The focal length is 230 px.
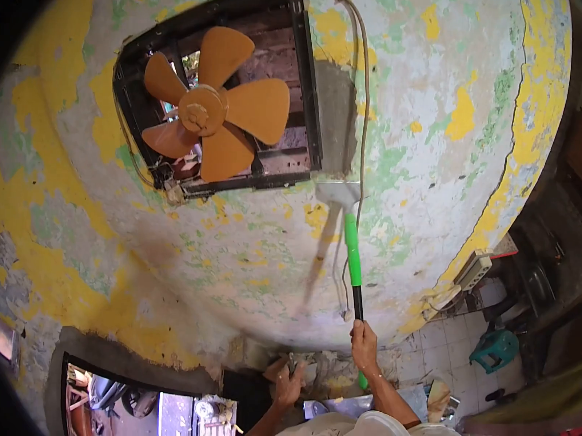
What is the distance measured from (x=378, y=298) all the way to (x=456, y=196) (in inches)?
23.31

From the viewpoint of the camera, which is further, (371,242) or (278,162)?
(371,242)

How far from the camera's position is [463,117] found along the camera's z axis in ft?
1.02

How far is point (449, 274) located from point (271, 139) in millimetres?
849

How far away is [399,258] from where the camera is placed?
659 mm

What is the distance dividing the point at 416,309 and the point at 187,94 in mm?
1285

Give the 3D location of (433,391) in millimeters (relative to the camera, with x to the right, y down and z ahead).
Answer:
(1290, 1660, 1307)

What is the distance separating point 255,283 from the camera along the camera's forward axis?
81.4 centimetres

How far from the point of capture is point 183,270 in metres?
0.77

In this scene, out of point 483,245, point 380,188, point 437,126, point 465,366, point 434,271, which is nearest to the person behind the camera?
point 437,126

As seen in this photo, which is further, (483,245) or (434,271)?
(434,271)

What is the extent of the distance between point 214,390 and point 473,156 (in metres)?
1.64

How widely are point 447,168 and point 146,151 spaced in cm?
67.0

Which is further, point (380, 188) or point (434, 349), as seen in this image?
point (434, 349)

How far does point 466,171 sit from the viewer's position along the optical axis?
0.40m

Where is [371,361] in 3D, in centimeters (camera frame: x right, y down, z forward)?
(19.8, 37.1, 46.1)

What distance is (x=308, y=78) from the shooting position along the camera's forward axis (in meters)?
0.30

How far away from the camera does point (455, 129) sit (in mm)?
334

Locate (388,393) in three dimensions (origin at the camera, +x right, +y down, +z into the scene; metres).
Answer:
(0.217, 0.414, 0.368)

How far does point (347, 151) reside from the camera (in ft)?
1.33

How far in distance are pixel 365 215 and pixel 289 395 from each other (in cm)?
50.6

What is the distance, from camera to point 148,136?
36.8 centimetres

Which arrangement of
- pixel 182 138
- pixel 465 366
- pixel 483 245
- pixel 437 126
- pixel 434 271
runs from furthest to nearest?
pixel 465 366 → pixel 434 271 → pixel 483 245 → pixel 182 138 → pixel 437 126
